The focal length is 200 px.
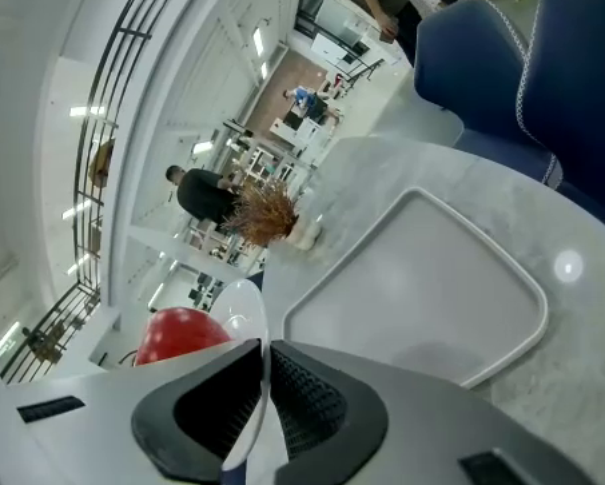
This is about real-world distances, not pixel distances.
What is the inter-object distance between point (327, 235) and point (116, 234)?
3547mm

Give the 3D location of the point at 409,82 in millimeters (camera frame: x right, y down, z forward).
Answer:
(1645, -2295, 2403)

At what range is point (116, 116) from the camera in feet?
5.957

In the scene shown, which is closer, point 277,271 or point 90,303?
point 277,271

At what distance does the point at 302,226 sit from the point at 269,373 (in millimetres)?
474

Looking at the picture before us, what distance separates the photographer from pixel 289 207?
54.0 centimetres

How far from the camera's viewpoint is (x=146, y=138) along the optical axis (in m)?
1.882

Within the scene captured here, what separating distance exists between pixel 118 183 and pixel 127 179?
15.0 centimetres

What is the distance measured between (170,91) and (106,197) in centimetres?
174.2

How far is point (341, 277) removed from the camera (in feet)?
1.273

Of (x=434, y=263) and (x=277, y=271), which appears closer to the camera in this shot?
(x=434, y=263)

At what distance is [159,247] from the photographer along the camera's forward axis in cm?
267.5

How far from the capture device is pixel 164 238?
267.0 centimetres

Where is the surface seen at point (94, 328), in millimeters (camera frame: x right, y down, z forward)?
(-4010, 1739, 2518)

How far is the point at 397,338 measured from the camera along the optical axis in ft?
0.775

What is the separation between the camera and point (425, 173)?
33.2 centimetres
